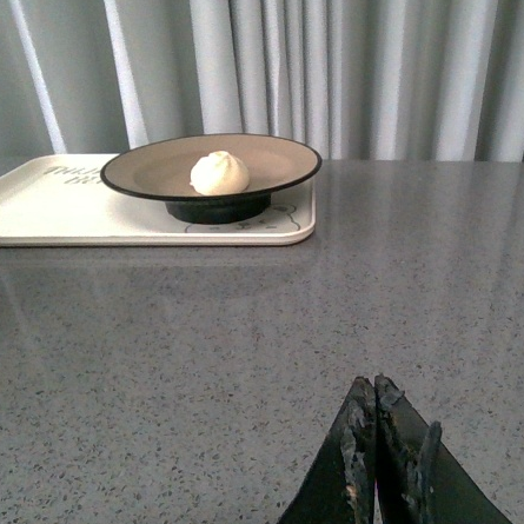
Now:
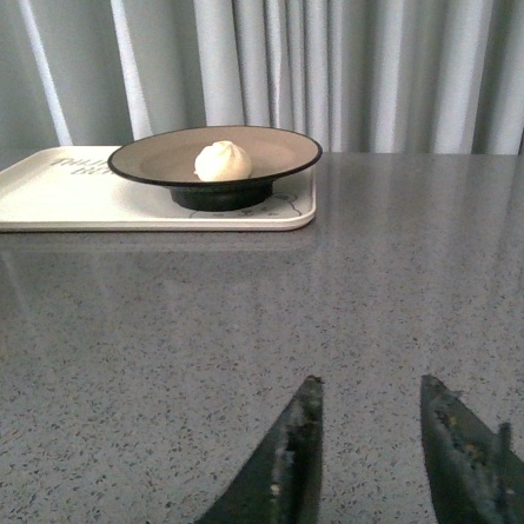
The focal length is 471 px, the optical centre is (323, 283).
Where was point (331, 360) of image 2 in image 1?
[331, 391]
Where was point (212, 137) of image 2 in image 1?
[209, 146]
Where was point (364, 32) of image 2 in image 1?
[365, 37]
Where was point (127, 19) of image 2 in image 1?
[122, 24]
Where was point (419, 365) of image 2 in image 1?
[424, 396]
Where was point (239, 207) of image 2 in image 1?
[236, 220]
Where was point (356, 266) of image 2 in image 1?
[357, 285]
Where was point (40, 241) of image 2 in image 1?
[30, 257]
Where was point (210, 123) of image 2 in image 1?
[207, 130]
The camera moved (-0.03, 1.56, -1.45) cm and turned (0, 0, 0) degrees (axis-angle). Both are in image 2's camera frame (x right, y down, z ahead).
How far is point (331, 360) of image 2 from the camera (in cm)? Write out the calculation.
Same point in image 1: (331, 391)
Lens distortion: small
Without the rotation = (331, 391) rotated by (0, 0, 0) degrees = (331, 391)
Disparity in y = 391 - 360 = 31 px
Pixels from centre = 391 - 283 = 108 px
Depth = (focal length * move down - pixels from centre * move ahead) / disparity = (471 * 1.56 - 108 * (-1.45)) / 31 = (734.76 - (-156.6)) / 31 = 891.36 / 31 = 28.8 cm
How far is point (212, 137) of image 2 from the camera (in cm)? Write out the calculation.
Same point in image 1: (209, 146)
Lens distortion: small
Without the rotation = (209, 146) rotated by (0, 0, 0) degrees = (209, 146)
Disparity in y = 146 - 137 = 9 px, too small to triangulate
Depth ~ 60.8 cm
